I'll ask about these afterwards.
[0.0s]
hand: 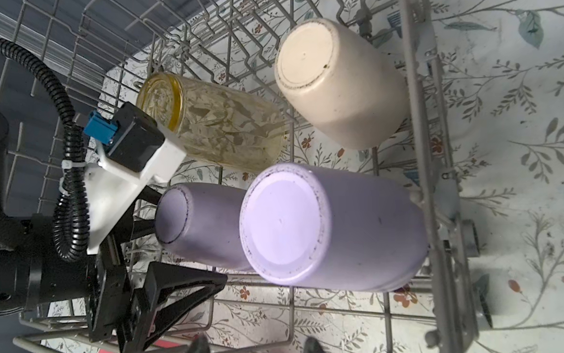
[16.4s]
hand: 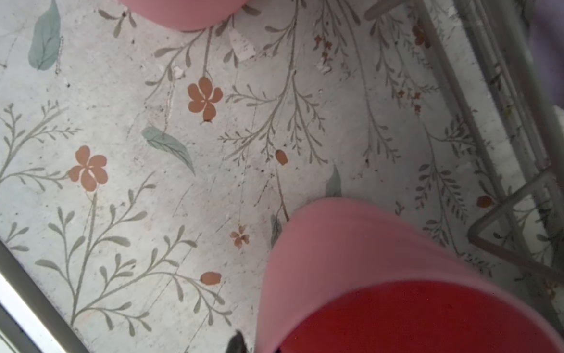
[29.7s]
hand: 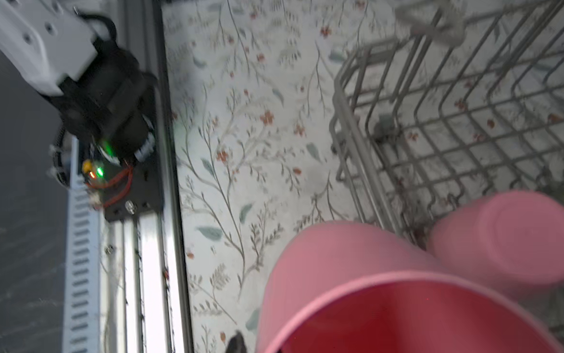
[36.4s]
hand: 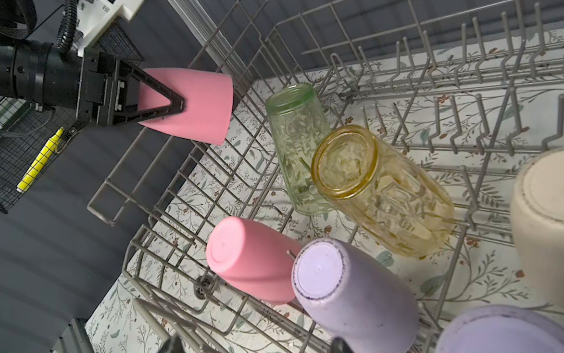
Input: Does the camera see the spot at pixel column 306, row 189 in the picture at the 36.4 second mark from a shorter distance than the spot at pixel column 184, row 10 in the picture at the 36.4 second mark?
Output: yes
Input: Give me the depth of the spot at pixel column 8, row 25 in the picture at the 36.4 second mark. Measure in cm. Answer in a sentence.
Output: Measured from the camera, the spot at pixel column 8, row 25 in the picture at the 36.4 second mark is 27.2 cm away.
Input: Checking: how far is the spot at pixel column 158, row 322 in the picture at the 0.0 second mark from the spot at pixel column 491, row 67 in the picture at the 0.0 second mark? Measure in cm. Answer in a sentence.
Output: distance from the spot at pixel column 158, row 322 in the picture at the 0.0 second mark to the spot at pixel column 491, row 67 in the picture at the 0.0 second mark is roughly 33.9 cm
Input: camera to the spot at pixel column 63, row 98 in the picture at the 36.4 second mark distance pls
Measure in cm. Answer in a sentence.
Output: The spot at pixel column 63, row 98 in the picture at the 36.4 second mark appears at a camera distance of 30.3 cm.
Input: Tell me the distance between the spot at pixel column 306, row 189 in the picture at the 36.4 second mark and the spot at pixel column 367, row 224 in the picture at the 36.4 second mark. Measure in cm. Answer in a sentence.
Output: In the real scene, the spot at pixel column 306, row 189 in the picture at the 36.4 second mark and the spot at pixel column 367, row 224 in the picture at the 36.4 second mark are separated by 13.3 cm, point to point.
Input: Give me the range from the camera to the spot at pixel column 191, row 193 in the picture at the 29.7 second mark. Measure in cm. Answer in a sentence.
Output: The scene depth at the spot at pixel column 191, row 193 in the picture at the 29.7 second mark is 39.1 cm.
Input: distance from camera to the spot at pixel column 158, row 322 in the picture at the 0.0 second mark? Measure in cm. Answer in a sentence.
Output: The spot at pixel column 158, row 322 in the picture at the 0.0 second mark has a depth from the camera of 23.9 cm.
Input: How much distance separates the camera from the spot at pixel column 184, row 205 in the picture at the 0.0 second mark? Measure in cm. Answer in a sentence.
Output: The spot at pixel column 184, row 205 in the picture at the 0.0 second mark has a depth from the camera of 26.1 cm.
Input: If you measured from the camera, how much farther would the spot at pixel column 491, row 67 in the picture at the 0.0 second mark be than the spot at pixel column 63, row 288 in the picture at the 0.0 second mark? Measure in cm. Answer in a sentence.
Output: The range offset of the spot at pixel column 491, row 67 in the picture at the 0.0 second mark beyond the spot at pixel column 63, row 288 in the picture at the 0.0 second mark is 8.5 cm.
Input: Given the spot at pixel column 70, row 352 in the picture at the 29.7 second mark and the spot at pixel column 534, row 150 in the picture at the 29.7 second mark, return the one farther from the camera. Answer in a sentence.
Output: Checking the spot at pixel column 70, row 352 in the picture at the 29.7 second mark against the spot at pixel column 534, row 150 in the picture at the 29.7 second mark, the farther from the camera turns out to be the spot at pixel column 534, row 150 in the picture at the 29.7 second mark.
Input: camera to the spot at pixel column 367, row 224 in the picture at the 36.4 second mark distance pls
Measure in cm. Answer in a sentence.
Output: The spot at pixel column 367, row 224 in the picture at the 36.4 second mark sits 29.0 cm from the camera.
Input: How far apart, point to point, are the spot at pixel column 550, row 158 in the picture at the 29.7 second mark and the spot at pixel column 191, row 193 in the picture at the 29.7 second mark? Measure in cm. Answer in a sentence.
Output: The spot at pixel column 550, row 158 in the picture at the 29.7 second mark and the spot at pixel column 191, row 193 in the picture at the 29.7 second mark are 42.8 cm apart.
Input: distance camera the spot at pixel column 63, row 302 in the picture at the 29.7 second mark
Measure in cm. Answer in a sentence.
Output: The camera's distance to the spot at pixel column 63, row 302 in the picture at the 29.7 second mark comes out to 34.1 cm.
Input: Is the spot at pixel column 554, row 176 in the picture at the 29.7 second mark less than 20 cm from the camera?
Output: no
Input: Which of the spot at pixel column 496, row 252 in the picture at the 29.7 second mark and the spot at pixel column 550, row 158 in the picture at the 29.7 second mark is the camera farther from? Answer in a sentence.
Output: When the spot at pixel column 496, row 252 in the picture at the 29.7 second mark and the spot at pixel column 550, row 158 in the picture at the 29.7 second mark are compared by camera distance, the farther is the spot at pixel column 550, row 158 in the picture at the 29.7 second mark.
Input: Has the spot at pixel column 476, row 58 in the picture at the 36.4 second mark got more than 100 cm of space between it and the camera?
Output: no
